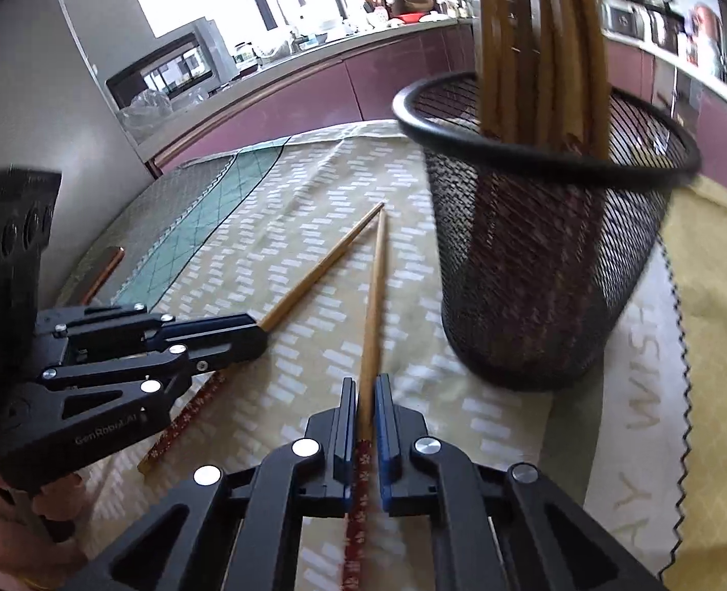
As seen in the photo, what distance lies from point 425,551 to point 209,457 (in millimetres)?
107

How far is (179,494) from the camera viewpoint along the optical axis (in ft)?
0.172

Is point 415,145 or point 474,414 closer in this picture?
point 474,414

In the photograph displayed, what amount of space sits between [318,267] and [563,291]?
13.9 cm

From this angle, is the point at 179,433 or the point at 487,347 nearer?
the point at 487,347

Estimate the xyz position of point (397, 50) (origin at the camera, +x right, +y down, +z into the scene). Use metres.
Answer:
(0.152, -1.104, 1.093)

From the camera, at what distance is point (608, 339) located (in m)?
0.110

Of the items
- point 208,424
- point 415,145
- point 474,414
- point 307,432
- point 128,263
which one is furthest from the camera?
point 128,263

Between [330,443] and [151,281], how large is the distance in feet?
0.846

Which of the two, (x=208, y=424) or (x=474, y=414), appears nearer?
(x=474, y=414)

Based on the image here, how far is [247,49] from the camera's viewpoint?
1.053m

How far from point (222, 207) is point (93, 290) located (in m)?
0.201

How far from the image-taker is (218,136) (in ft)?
2.026

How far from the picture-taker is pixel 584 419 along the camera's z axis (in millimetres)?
93

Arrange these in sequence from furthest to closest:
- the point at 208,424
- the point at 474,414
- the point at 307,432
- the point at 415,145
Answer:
the point at 415,145 → the point at 208,424 → the point at 474,414 → the point at 307,432

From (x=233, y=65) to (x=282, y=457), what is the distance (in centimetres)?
107.0

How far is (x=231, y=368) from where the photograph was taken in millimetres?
157

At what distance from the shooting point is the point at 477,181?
61mm

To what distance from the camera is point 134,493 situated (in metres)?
0.118

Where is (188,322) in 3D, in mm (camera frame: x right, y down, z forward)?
(-90, 13, 144)

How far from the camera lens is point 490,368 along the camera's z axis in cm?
11.3

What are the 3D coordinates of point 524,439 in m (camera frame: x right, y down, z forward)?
(0.061, 0.053, 0.098)

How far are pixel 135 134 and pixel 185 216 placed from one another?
0.386 metres
